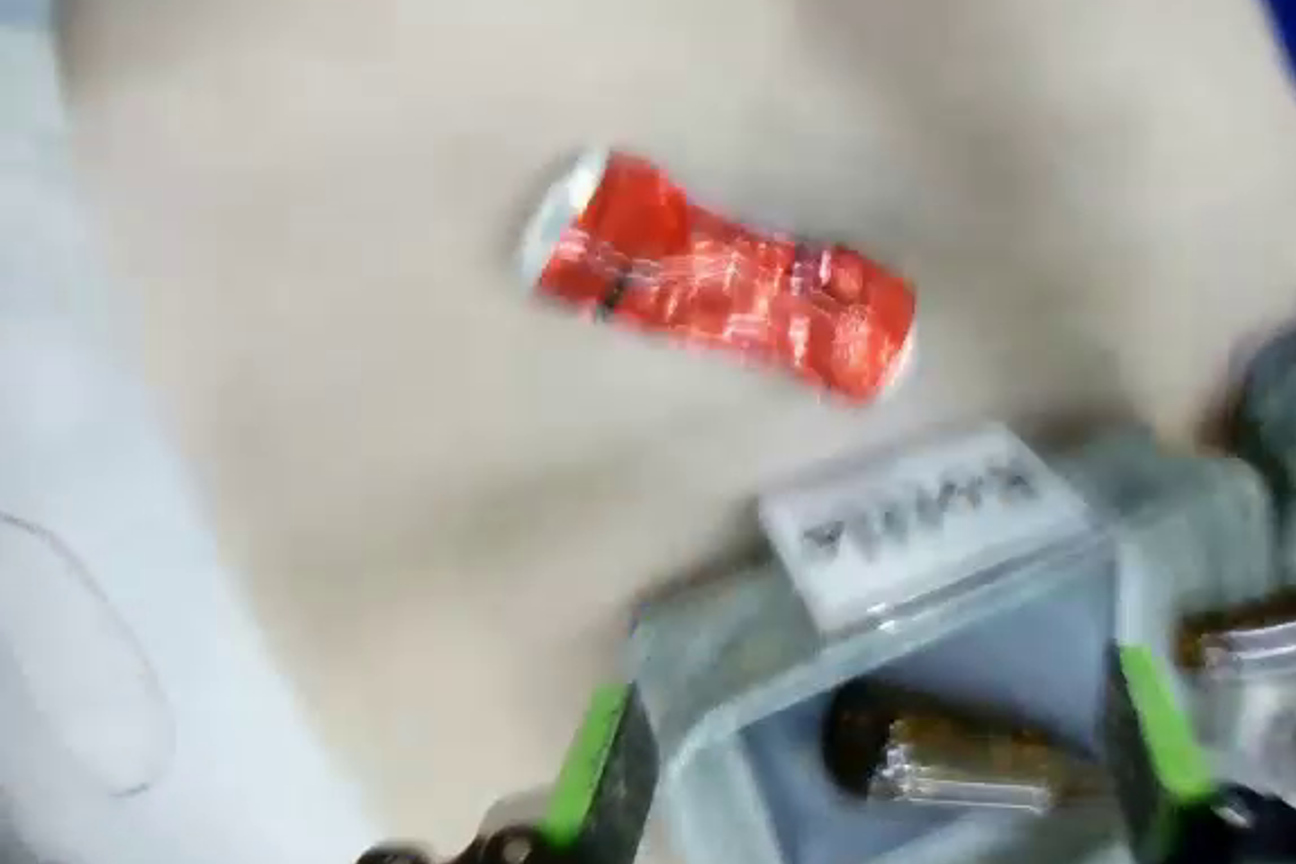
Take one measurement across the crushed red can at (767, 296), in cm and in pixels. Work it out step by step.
Physical size ≈ 13.2 cm
Opposite edges: (540, 205), (909, 353)
Apparent size = √((909 - 540)² + (353 - 205)²) = 398 px
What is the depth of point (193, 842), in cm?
30.0
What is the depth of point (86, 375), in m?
0.244
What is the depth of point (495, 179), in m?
0.268
